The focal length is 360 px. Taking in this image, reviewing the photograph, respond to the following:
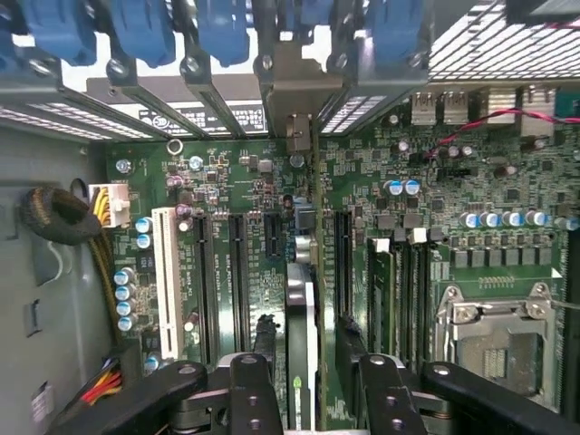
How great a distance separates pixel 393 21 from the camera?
8.3 cm

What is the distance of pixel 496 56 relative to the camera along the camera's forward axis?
5.46 inches

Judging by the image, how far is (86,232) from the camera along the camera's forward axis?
6.29 inches

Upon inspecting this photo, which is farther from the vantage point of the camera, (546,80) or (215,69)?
(546,80)

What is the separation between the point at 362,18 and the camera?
91 mm

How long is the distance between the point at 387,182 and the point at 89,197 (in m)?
0.16

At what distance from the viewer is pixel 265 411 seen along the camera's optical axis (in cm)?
7.8

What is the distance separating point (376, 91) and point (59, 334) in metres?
0.18

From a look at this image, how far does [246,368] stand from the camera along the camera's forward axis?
100 mm

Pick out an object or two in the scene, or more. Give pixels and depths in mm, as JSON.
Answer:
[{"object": "gpu", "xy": [304, 299], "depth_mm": 140}, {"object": "green motherboard", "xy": [245, 180], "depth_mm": 207}, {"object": "processor socket", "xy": [494, 326], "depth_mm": 215}]

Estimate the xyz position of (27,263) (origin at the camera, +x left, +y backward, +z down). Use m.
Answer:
(0.111, -0.150, 0.018)

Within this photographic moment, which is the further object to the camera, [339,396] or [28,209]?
[339,396]

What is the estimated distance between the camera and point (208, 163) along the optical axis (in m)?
0.21

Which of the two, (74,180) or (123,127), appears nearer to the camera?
(123,127)

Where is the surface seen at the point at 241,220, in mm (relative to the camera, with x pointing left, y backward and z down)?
(28, -208, -1)

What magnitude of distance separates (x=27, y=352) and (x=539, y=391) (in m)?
0.28

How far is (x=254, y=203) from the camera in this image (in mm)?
209

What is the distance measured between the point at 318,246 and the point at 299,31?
0.252 ft
